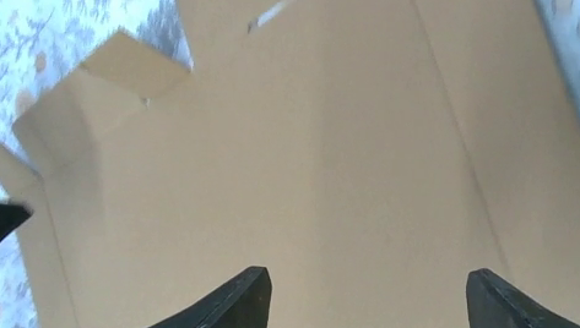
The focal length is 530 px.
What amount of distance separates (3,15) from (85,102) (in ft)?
0.564

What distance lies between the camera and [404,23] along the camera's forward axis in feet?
1.003

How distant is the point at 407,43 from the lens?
0.997ft

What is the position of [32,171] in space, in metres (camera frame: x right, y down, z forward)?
(-0.255, 0.010, 0.576)

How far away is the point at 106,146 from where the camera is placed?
493 millimetres

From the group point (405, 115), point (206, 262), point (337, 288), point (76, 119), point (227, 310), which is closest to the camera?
point (227, 310)

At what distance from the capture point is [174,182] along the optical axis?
436 mm

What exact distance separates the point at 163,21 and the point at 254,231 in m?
0.183

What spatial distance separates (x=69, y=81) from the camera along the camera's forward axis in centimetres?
52.8

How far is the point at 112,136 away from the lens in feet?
1.600

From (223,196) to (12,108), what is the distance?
0.315m

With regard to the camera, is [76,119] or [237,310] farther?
[76,119]

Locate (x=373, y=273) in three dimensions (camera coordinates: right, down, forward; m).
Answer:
(0.051, 0.067, 0.318)

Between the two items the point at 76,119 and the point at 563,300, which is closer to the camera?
the point at 563,300

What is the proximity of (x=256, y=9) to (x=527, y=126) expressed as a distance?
204 millimetres

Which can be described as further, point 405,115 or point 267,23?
point 267,23

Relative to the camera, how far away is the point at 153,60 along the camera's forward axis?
0.413 meters

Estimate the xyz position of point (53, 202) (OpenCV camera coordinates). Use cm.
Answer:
(-22.7, 3.9, 55.2)

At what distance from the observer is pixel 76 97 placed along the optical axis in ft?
1.707

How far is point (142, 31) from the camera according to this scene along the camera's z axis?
45.8 centimetres

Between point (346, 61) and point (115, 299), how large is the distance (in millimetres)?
309

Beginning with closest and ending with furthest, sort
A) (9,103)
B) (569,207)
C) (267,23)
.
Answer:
(569,207), (267,23), (9,103)

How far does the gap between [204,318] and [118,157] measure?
0.401 metres
